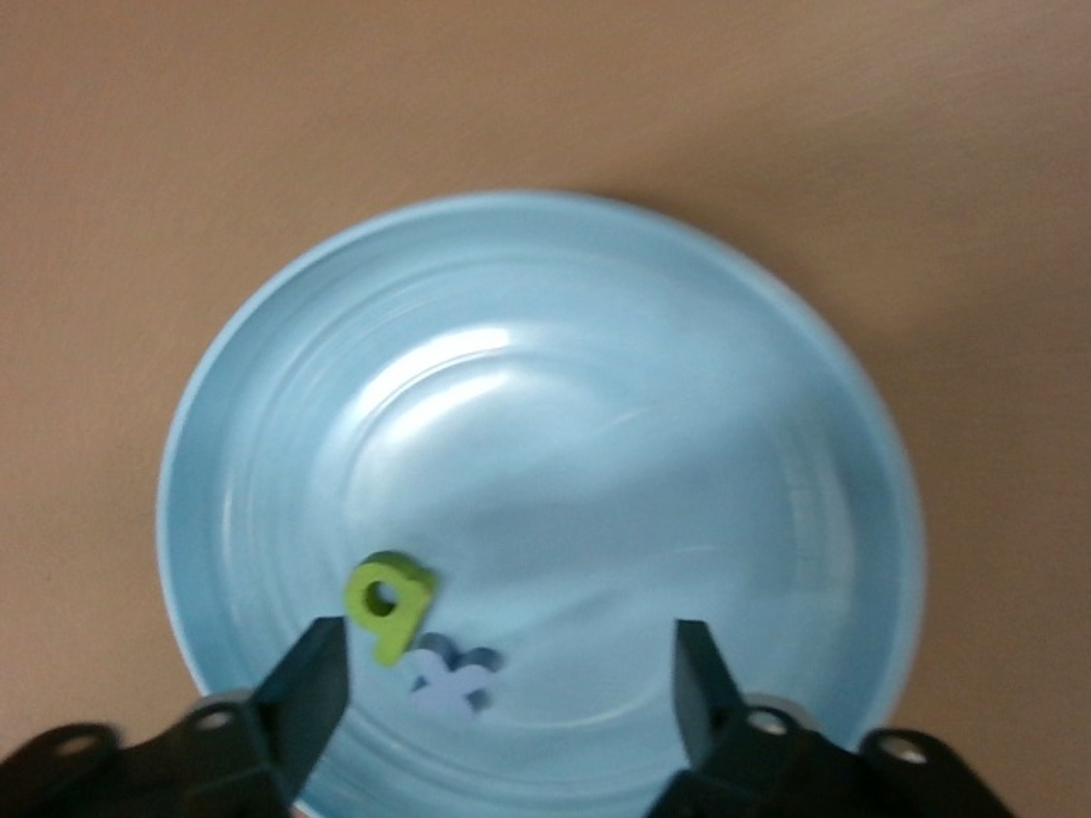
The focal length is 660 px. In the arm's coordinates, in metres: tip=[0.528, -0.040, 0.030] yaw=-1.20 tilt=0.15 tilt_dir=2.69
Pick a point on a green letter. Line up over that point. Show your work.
Green letter: at (392, 602)
Where the gripper would land: (528, 604)
Offset right in the picture ≈ -0.041 m
Offset up in the picture ≈ 0.000 m
Picture right, in the arm's axes = (cos(yaw), sin(yaw)) = (cos(-1.20), sin(-1.20)) = (0.362, -0.932)
Picture up, in the arm's axes = (-sin(yaw), cos(yaw)) = (0.932, 0.362)
Move = offset right × picture right + offset up × picture up = -0.041 × (0.362, -0.932) + 0.000 × (0.932, 0.362) = (-0.015, 0.038) m
Goal = tip + move = (0.528, -0.040) + (-0.015, 0.038) = (0.513, -0.002) m
Distance to move = √((-0.015)² + 0.038²) = 0.041 m
Lined up already (within 0.02 m)? 0.041 ≥ 0.02, so no
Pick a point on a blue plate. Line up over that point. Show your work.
Blue plate: at (767, 428)
Where the gripper would land: (528, 604)
Offset right in the picture ≈ 0.065 m
Offset up in the picture ≈ 0.055 m
Picture right, in the arm's axes = (cos(yaw), sin(yaw)) = (cos(-1.20), sin(-1.20)) = (0.362, -0.932)
Picture up, in the arm's axes = (-sin(yaw), cos(yaw)) = (0.932, 0.362)
Move = offset right × picture right + offset up × picture up = 0.065 × (0.362, -0.932) + 0.055 × (0.932, 0.362) = (0.075, -0.041) m
Goal = tip + move = (0.528, -0.040) + (0.075, -0.041) = (0.603, -0.081) m
Distance to move = √(0.075² + (-0.041)²) = 0.085 m
Lined up already (within 0.02 m)? 0.085 ≥ 0.02, so no
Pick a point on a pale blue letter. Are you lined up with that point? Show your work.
Pale blue letter: at (450, 679)
Where the gripper would land: (528, 604)
Offset right in the picture ≈ -0.023 m
Offset up in the picture ≈ -0.022 m
Picture right, in the arm's axes = (cos(yaw), sin(yaw)) = (cos(-1.20), sin(-1.20)) = (0.362, -0.932)
Picture up, in the arm's axes = (-sin(yaw), cos(yaw)) = (0.932, 0.362)
Move = offset right × picture right + offset up × picture up = -0.023 × (0.362, -0.932) + (-0.022) × (0.932, 0.362) = (-0.029, 0.013) m
Goal = tip + move = (0.528, -0.040) + (-0.029, 0.013) = (0.499, -0.027) m
Distance to move = √((-0.029)² + 0.013²) = 0.032 m
Lined up (within 0.02 m)? 0.032 ≥ 0.02, so no
